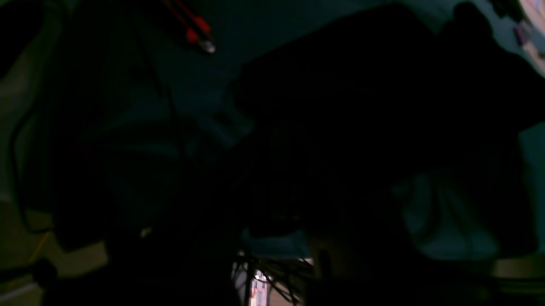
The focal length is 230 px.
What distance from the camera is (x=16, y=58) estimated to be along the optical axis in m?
0.189

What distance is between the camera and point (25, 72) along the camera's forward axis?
18.8 centimetres

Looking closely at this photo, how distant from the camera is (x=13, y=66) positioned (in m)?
0.188

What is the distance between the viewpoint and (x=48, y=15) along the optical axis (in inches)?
7.89

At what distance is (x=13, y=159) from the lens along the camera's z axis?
17.2 centimetres

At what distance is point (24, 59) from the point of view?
0.190 metres

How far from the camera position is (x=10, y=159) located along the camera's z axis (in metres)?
0.171

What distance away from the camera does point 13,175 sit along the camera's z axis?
16.9cm

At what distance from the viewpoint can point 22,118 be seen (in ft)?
0.592
